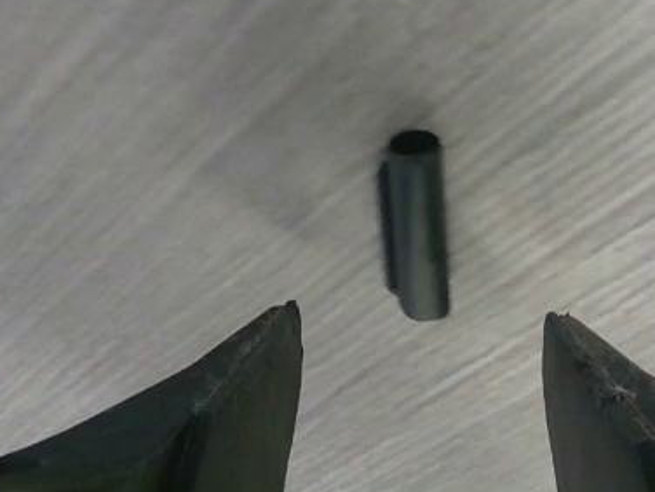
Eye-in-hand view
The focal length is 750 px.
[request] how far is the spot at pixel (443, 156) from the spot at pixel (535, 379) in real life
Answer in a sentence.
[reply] They're about 0.071 m apart.
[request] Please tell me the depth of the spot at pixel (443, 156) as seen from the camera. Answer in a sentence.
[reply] The spot at pixel (443, 156) sits about 0.149 m away.
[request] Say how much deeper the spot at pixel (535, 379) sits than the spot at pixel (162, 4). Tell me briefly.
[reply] Something like 0.049 m.
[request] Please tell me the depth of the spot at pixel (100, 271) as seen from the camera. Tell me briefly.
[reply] Approximately 0.181 m.
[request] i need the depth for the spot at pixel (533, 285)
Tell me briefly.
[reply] Depth: 0.168 m.
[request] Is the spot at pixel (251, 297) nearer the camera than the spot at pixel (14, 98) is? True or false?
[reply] False.
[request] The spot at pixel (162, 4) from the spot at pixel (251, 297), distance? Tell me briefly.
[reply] Somewhere around 0.070 m.
